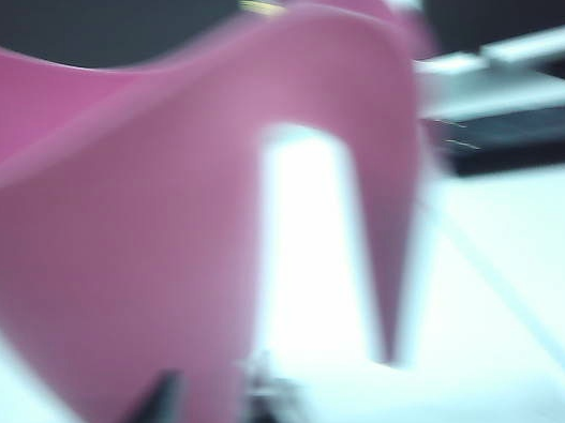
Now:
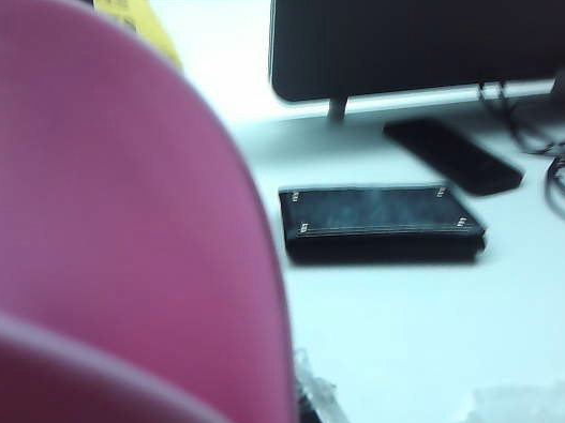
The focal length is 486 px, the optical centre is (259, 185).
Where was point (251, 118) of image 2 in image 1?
hidden
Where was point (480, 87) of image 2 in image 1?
out of view
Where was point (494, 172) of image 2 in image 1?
out of view
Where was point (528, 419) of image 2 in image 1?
out of view
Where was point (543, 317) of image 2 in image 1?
out of view
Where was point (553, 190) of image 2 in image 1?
out of view
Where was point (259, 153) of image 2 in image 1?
hidden
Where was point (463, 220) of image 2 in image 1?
out of view
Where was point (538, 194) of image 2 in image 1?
out of view
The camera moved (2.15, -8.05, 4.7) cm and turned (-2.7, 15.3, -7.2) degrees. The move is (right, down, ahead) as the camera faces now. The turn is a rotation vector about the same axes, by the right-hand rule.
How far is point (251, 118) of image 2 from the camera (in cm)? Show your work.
Match in image 1: hidden, so can't triangulate
Depth ≈ 65.7 cm
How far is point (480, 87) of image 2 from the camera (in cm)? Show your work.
Match in image 1: out of view, so can't triangulate
Depth ≈ 69.5 cm
